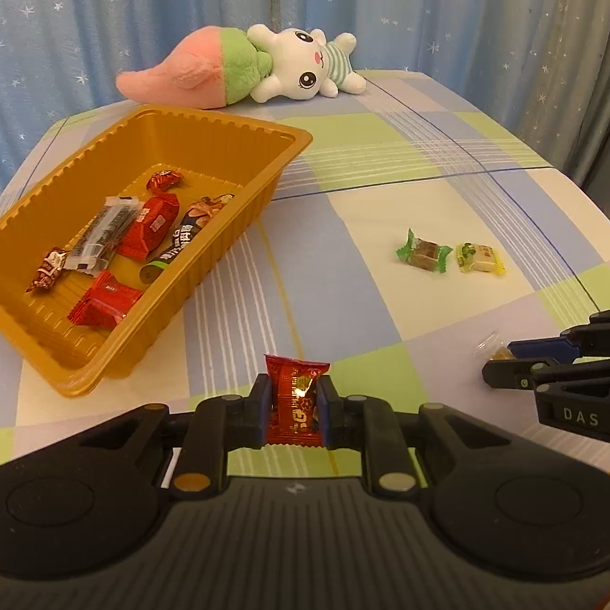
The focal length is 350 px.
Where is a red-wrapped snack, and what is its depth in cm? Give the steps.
Pixel: (296, 399)
Endpoints: (289, 445), (297, 359)
Size in the image = sqrt((297 - 289)^2 + (445 - 359)^2) = 86 px
True size ≈ 3.8 cm
Depth = focal length * true size / size in the image = 350 * 3.8 / 86 = 15.5 cm
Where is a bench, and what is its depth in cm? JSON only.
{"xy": [398, 155], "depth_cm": 38.0}
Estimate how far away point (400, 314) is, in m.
0.25
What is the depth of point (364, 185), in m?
0.34
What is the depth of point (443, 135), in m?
0.42
